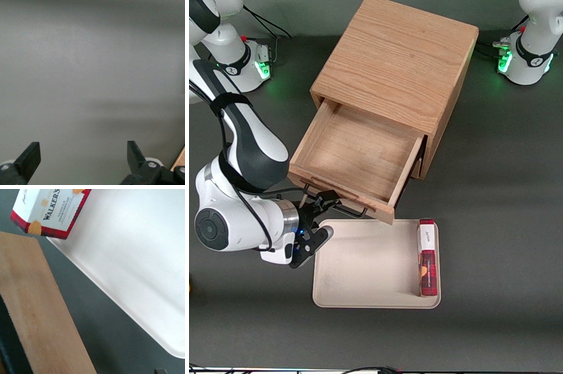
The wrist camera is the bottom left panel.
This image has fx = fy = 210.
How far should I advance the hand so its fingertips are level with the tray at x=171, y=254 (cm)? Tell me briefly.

About 18.0 centimeters along the axis.

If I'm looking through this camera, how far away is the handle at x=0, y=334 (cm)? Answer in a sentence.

It's roughly 11.4 centimeters from the lens.

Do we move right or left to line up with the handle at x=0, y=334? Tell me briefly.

Left.

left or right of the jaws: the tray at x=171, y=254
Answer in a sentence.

For the tray at x=171, y=254, it's right.

